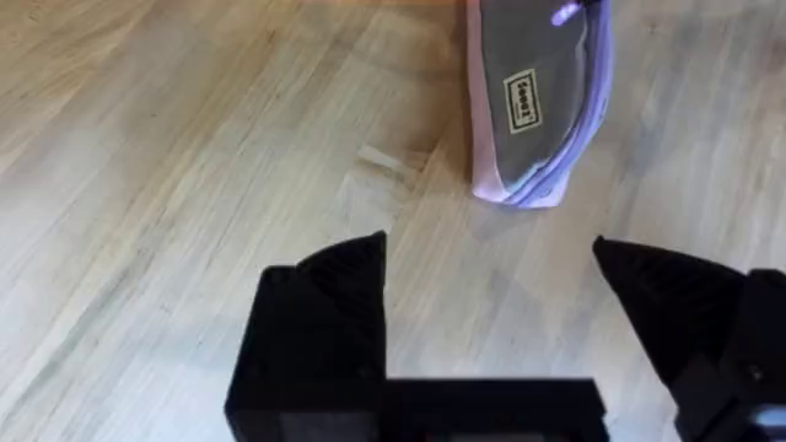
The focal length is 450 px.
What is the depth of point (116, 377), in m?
0.260
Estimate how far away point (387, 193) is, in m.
0.316
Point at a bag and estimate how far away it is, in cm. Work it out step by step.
Location: (538, 41)
Opposite edges: (470, 104), (606, 104)
Size in the image = 606 − 470 = 136 px
True size ≈ 9.1 cm
Depth = focal length × true size ÷ size in the image = 450 × 9.1 ÷ 136 = 30.1 cm
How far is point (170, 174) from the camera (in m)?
0.295
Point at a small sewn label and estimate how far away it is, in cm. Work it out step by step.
Location: (525, 118)
Opposite edges: (507, 103), (537, 99)
Size in the image = √((537 − 507)² + (103 − 99)²) = 30 px
True size ≈ 1.9 cm
Depth = focal length × true size ÷ size in the image = 450 × 1.9 ÷ 30 = 28.5 cm
